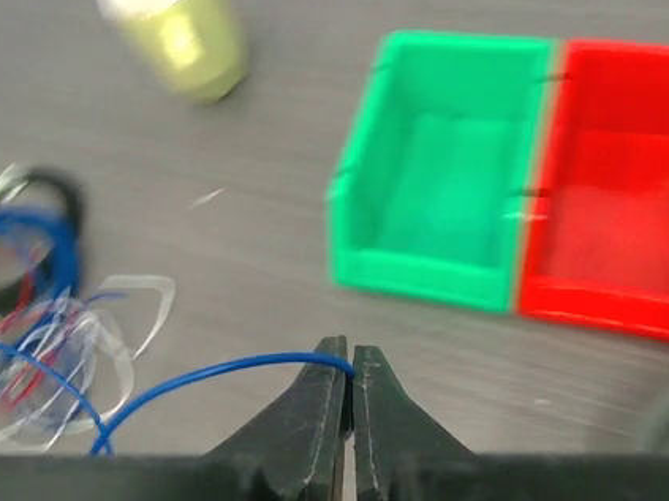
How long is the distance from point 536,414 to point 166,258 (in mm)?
302

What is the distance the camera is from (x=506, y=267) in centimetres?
36.5

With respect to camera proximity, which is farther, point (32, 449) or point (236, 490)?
point (32, 449)

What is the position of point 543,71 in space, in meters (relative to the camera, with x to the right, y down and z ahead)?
(0.133, -0.114, 0.395)

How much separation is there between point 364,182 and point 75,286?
0.26 meters

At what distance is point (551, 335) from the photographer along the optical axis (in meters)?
0.39

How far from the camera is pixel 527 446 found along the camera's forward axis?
1.189 ft

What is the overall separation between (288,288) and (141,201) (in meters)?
0.17

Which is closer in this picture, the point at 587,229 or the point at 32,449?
the point at 587,229

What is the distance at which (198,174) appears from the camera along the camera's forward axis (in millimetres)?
533

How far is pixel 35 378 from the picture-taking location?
1.555ft

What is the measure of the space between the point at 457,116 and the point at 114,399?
1.103 ft

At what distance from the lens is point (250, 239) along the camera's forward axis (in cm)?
48.7

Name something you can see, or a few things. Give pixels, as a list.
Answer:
- thin blue wire (215,372)

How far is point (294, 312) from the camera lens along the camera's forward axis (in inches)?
17.58

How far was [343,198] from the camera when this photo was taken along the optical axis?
391 mm

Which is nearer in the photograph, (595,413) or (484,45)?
(595,413)

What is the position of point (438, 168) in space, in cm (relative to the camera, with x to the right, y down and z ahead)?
(8.0, -6.2, 47.2)
